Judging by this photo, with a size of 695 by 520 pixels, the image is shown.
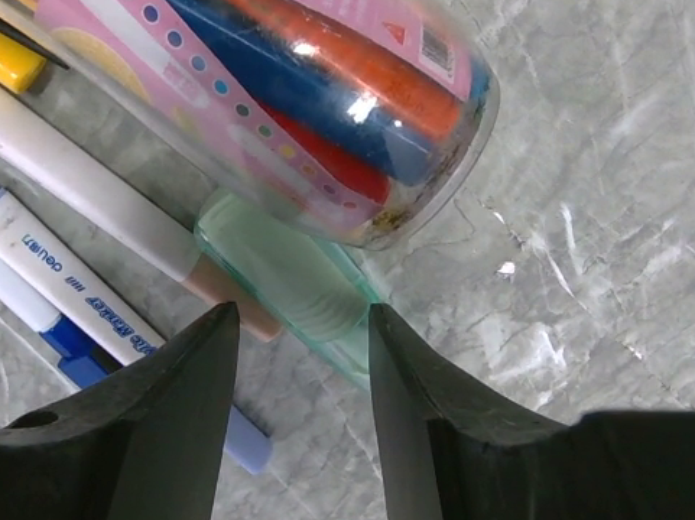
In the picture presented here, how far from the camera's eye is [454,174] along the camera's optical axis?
0.093m

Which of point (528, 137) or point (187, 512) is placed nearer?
point (187, 512)

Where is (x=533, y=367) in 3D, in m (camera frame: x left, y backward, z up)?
(-0.059, -0.183, -0.034)

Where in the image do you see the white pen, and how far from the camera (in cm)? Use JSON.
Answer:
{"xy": [64, 283], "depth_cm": 14.5}

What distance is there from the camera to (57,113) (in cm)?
12.9

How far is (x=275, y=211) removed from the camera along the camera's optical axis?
104 millimetres

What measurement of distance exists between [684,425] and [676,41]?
0.400ft

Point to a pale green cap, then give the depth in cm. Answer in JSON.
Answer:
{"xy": [281, 269], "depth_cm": 14.3}

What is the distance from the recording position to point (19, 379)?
17.6 centimetres

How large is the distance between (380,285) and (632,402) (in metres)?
0.100

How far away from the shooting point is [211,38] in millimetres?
80

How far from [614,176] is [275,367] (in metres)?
0.110

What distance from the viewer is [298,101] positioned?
85 mm

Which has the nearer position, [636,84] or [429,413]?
[429,413]

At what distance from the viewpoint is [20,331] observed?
0.541ft

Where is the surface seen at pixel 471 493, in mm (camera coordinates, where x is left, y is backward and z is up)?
(-11, -53, -21)

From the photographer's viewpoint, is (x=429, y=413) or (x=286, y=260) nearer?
(x=429, y=413)

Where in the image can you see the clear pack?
[281,31]

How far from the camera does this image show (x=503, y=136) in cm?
13.8

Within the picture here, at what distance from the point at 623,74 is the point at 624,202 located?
0.035 meters
